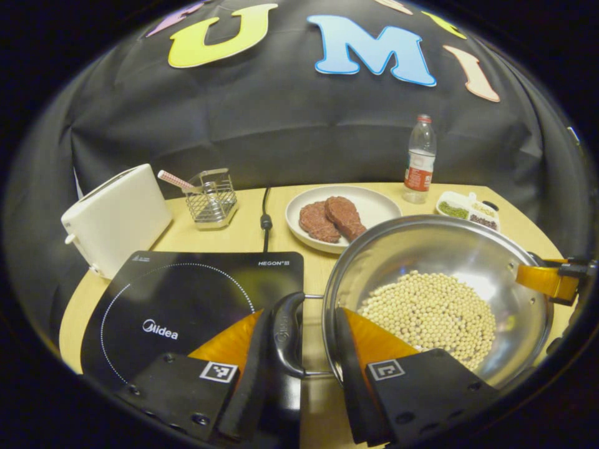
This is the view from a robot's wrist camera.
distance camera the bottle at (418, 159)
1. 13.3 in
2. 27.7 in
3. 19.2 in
1
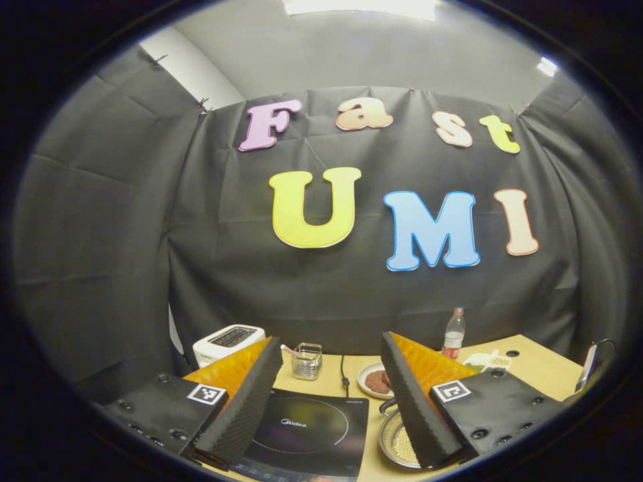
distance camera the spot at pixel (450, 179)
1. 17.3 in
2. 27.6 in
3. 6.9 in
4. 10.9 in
2
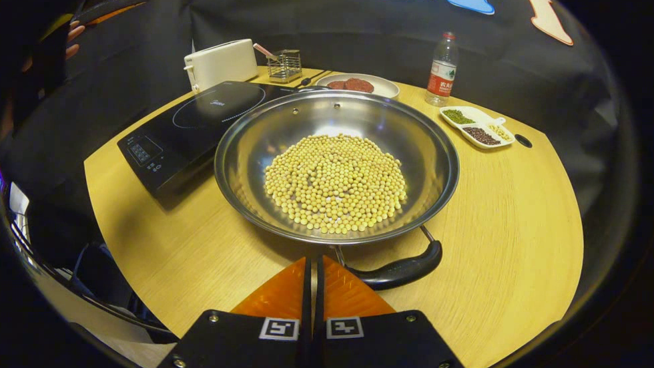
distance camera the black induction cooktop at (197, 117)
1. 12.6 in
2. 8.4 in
1
